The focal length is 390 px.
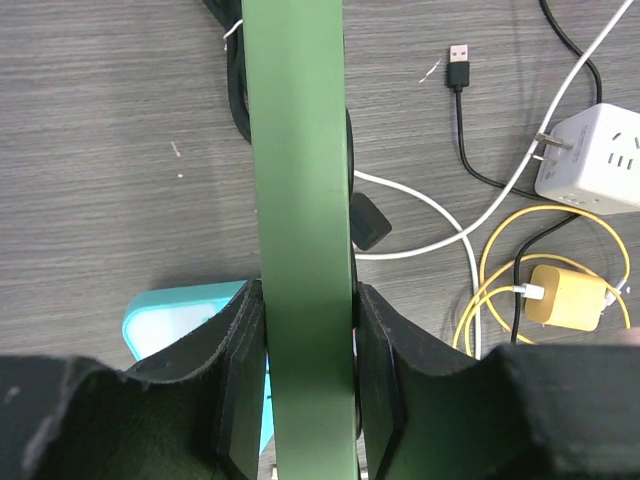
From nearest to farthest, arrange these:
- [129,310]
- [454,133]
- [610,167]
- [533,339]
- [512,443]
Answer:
1. [512,443]
2. [129,310]
3. [610,167]
4. [454,133]
5. [533,339]

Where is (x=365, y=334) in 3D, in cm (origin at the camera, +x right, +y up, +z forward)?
(1.3, -2.6, 11.2)

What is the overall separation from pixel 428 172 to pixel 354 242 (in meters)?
0.08

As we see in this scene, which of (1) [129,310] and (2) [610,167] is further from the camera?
(2) [610,167]

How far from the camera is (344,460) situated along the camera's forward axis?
0.13 metres

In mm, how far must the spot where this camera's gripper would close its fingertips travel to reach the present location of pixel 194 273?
143

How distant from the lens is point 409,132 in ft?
0.93

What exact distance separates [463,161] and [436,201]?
3.5cm

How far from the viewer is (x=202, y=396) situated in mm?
59

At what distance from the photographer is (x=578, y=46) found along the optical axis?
0.978 feet

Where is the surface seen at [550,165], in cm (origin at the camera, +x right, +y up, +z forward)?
(16.6, 5.5, 28.1)

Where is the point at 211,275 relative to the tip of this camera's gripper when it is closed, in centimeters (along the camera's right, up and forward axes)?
(-7.1, -0.5, 11.9)

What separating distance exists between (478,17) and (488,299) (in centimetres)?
20.7

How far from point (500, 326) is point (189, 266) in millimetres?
237

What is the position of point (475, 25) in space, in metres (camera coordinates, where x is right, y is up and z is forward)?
(0.113, 0.159, 0.285)

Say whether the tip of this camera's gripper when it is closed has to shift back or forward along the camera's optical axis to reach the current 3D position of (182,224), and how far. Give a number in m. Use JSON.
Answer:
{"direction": "forward", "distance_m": 0.114}

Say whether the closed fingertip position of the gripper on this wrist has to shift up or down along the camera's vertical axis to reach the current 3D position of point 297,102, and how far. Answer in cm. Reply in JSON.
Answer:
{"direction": "up", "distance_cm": 5.8}

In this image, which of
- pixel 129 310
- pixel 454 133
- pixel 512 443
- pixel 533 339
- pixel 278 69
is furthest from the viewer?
pixel 533 339

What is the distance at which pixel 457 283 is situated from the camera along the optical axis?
295mm

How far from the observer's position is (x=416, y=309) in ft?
0.96

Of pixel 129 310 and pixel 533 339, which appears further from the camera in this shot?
pixel 533 339

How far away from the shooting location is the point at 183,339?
9.2 cm

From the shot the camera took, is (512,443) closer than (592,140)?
Yes

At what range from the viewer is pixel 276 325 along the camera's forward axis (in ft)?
0.40

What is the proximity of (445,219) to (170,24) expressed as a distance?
0.759 ft

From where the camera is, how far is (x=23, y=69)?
0.799ft

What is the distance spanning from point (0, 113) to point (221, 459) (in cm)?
27.8
